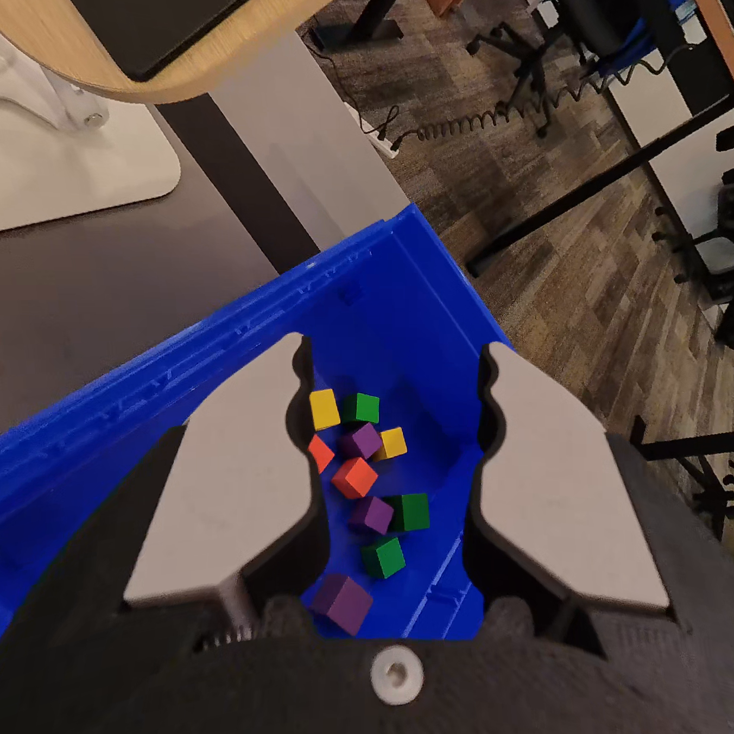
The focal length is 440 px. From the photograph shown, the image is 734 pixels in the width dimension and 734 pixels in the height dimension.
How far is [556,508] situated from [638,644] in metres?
0.022

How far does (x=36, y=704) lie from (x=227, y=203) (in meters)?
0.328

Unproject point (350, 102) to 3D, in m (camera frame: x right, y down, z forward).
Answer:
(-0.050, -1.016, 1.691)

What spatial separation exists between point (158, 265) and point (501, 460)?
0.275 m

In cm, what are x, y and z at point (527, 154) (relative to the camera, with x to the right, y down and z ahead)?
(93.4, -121.9, 245.0)

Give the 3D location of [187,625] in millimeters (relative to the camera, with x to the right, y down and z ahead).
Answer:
(-24, 35, 60)

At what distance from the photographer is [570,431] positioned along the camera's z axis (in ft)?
0.291

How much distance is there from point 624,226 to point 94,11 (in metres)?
3.603

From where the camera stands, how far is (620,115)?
3.649 meters

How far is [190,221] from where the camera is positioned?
31.2 cm

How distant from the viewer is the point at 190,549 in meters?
0.070

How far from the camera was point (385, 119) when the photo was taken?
5.858ft

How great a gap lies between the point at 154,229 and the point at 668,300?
374.4cm

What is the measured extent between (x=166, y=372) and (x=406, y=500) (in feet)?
0.611

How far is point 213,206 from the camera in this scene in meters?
0.325

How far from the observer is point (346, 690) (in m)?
0.049

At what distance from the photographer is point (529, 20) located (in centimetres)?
302.2

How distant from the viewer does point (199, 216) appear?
31.7cm
